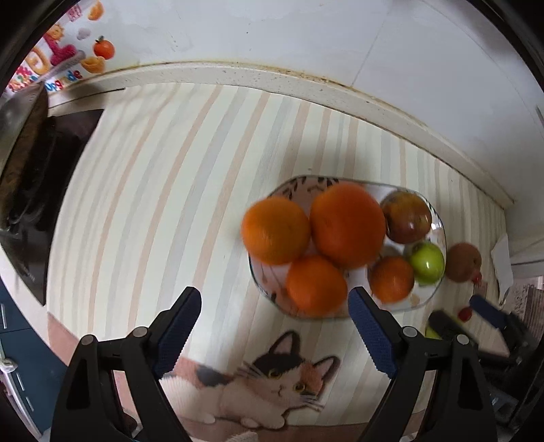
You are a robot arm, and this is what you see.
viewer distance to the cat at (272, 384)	20.9 centimetres
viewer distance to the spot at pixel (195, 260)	23.0 centimetres
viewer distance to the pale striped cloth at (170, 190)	24.2 centimetres
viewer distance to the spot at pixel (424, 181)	27.7 centimetres
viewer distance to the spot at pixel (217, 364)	20.9 centimetres
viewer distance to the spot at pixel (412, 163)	28.0 centimetres
